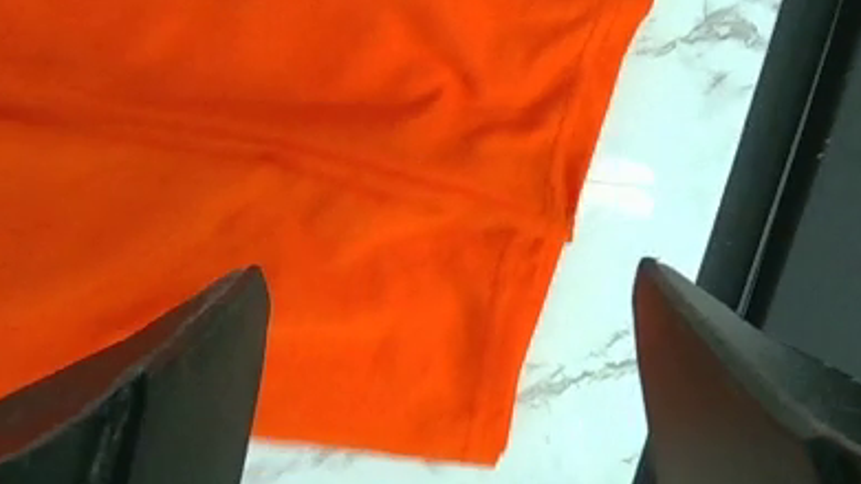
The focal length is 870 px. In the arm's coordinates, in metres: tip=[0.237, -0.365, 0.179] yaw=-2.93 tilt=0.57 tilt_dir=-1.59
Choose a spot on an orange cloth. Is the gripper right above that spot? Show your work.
Orange cloth: at (69, 71)
Going straight down, the gripper lands at: (382, 77)
Offset right in the image: about -0.106 m
Offset up in the image: about 0.007 m
Image right, in the arm's axes = (cos(yaw), sin(yaw)) = (cos(-2.93), sin(-2.93)) = (-0.978, -0.210)
Image up, in the arm's axes = (-sin(yaw), cos(yaw)) = (0.210, -0.978)
Move = offset right * image right + offset up * image up = -0.106 * (-0.978, -0.210) + 0.007 * (0.210, -0.978) = (0.105, 0.015) m
Goal = tip + move = (0.237, -0.365) + (0.105, 0.015) = (0.342, -0.350) m
Length of the move = sqrt(0.105^2 + 0.015^2) = 0.106 m
Lined up (within 0.02 m)? 0.106 >= 0.02, so no
